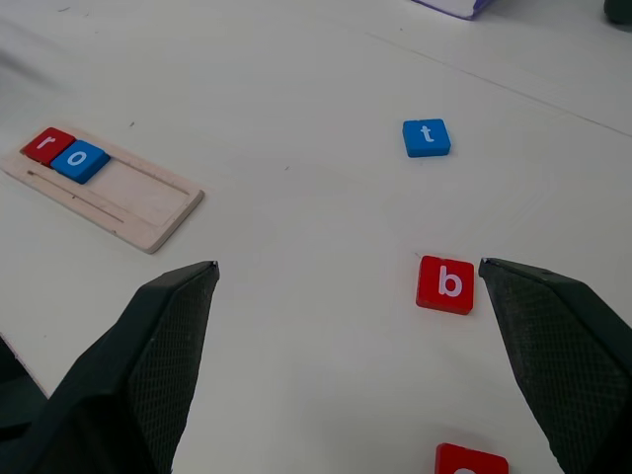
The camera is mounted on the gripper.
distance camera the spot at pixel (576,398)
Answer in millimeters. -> I'd say 67 mm.
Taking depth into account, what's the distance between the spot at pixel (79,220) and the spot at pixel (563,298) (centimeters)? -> roughly 30.5 cm
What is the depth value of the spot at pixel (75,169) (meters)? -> 0.295 m.
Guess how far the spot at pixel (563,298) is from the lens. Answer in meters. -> Its depth is about 0.072 m.
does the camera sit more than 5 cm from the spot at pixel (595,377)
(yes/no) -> yes
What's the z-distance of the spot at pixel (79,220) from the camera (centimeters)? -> The camera is 28.5 cm from the spot at pixel (79,220).
